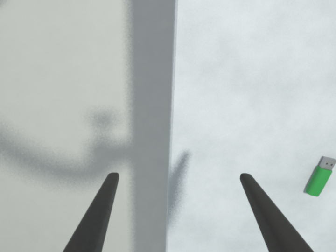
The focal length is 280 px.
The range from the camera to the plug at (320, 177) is 28.5 cm.
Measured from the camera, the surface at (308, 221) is 31.9 cm away.
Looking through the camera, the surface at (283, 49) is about 24.6 cm away.
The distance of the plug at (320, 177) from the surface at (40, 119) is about 90.2 cm.
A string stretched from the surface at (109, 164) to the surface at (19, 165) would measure 33.3 cm.
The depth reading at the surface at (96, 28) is 84.7 cm.
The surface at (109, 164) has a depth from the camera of 102.6 cm.
